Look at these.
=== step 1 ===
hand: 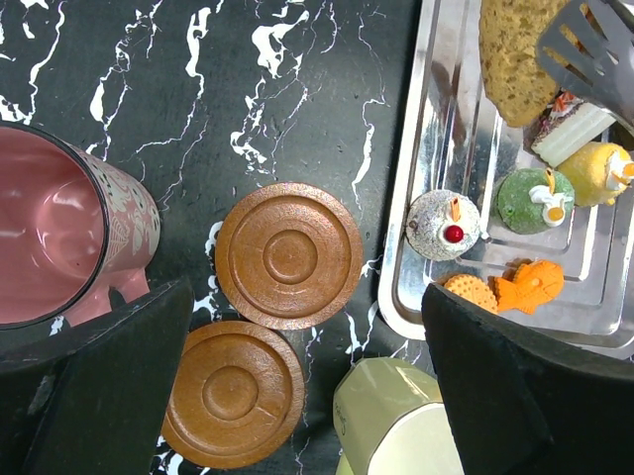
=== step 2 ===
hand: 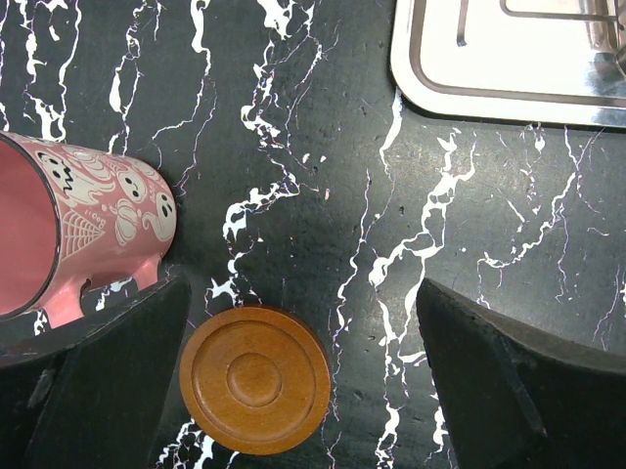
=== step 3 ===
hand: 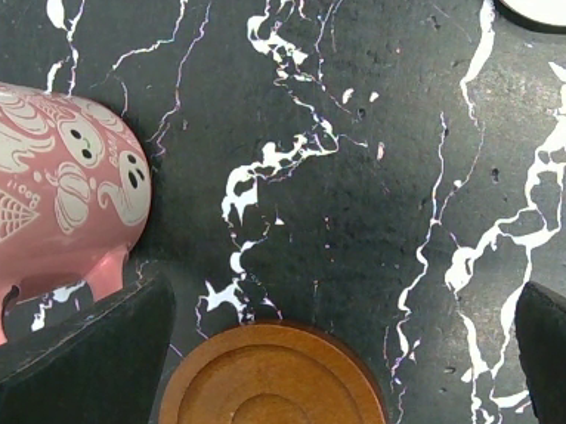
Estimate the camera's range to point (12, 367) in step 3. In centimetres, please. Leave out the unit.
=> 9.1
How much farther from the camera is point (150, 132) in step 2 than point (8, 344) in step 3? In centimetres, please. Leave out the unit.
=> 17.0
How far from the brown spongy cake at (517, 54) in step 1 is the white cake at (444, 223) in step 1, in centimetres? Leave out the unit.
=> 12.1
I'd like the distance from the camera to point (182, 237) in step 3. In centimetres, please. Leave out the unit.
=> 28.2
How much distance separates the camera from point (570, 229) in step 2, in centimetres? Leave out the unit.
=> 24.5
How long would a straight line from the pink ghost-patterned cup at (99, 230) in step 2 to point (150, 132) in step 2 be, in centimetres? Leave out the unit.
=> 11.5
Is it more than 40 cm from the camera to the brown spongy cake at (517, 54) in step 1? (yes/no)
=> No
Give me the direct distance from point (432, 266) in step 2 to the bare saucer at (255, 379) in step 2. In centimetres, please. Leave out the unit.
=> 14.8
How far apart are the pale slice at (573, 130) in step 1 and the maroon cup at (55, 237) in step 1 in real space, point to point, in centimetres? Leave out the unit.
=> 39.7
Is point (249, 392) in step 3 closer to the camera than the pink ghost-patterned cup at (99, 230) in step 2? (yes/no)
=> No
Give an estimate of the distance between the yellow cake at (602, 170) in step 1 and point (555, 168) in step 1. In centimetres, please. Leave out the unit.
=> 3.4
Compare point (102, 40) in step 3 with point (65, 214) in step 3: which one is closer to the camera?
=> point (65, 214) in step 3
